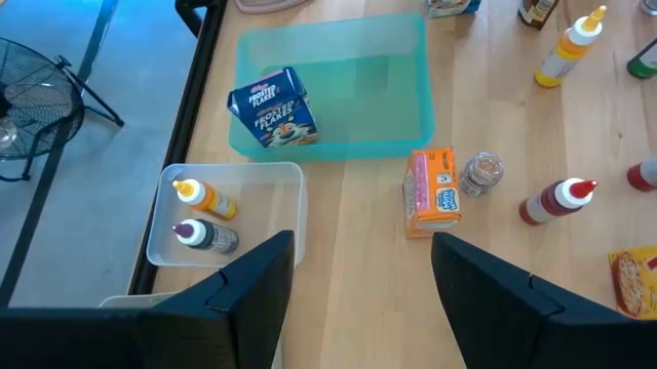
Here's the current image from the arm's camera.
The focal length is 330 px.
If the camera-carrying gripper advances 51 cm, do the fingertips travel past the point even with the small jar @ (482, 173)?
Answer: yes
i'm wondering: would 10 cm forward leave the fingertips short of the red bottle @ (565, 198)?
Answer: yes
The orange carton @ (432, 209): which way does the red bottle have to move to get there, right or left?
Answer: left
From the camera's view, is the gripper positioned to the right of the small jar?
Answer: no
